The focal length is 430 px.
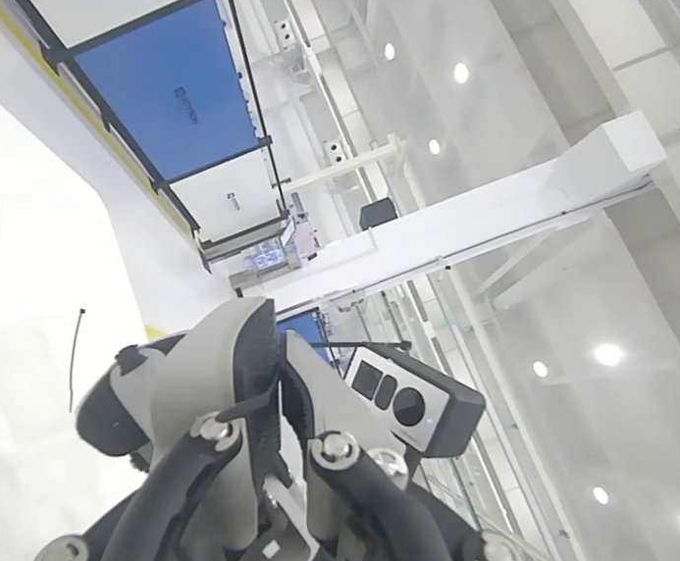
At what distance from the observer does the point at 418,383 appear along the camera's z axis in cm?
21.4

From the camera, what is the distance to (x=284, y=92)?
468.5 centimetres

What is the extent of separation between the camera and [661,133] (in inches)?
130.10

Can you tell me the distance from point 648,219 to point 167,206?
10.881 ft

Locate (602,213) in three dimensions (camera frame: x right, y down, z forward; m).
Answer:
(1.909, -0.474, 3.706)

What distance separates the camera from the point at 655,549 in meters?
3.787

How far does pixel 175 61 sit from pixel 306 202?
2.687 m

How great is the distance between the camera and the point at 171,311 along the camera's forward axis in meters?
2.087

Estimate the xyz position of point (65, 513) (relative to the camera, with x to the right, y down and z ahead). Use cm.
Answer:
(-22.4, 19.0, 30.9)

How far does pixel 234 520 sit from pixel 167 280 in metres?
2.291

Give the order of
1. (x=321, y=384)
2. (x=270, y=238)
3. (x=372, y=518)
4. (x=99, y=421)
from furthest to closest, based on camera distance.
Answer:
(x=270, y=238)
(x=99, y=421)
(x=321, y=384)
(x=372, y=518)

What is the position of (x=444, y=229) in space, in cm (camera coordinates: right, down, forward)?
(74.9, -36.8, 355.6)

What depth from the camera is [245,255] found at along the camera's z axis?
12.166ft

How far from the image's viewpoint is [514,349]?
15.383 feet

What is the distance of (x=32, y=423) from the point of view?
313mm

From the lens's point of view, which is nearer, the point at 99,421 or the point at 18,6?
the point at 99,421

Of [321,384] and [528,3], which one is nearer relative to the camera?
[321,384]

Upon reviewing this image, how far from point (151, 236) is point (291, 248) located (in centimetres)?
162.9

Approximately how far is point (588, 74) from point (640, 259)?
4.697 ft

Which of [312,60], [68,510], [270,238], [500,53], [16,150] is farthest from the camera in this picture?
[312,60]

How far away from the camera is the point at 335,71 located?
5.018m

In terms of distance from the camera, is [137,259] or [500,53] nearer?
[137,259]

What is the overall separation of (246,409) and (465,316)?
4.964 meters
